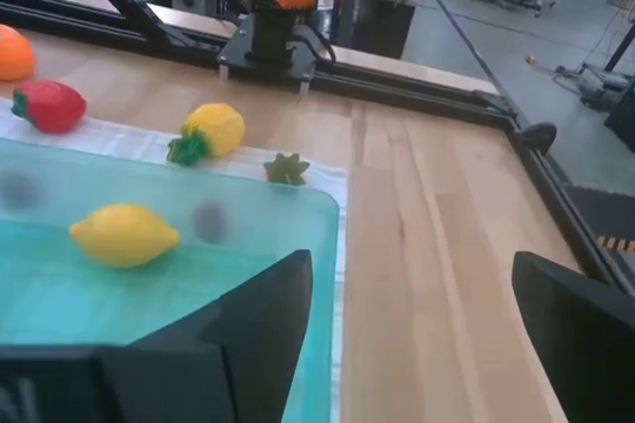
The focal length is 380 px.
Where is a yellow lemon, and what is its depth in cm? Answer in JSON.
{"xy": [124, 234], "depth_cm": 24.4}
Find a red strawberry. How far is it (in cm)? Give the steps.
Position in the image: (48, 106)
Opposite edges: (36, 128), (59, 83)
Size in the image = sqrt((59 - 36)^2 + (128 - 83)^2) = 51 px
Physical size: about 4.4 cm
Depth = focal length * physical size / size in the image = 380 * 4.4 / 51 = 32.8 cm
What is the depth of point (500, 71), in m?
3.553
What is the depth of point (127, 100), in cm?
41.4
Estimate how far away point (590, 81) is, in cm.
367.3
